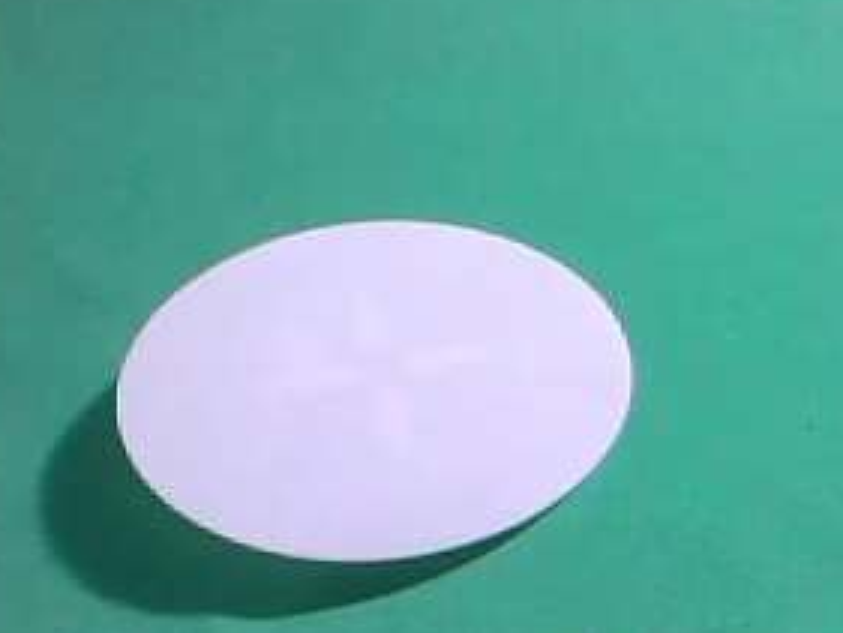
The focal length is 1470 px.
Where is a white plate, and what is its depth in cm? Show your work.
Location: (385, 388)
Opposite edges: (118, 391), (631, 391)
Apparent size = 631 - 118 = 513 px
Actual size ≈ 9.7 cm
Depth = focal length · actual size / apparent size = 1470 · 9.7 / 513 = 27.8 cm
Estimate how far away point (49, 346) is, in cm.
31.2
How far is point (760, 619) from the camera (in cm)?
24.3
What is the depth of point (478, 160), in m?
0.349
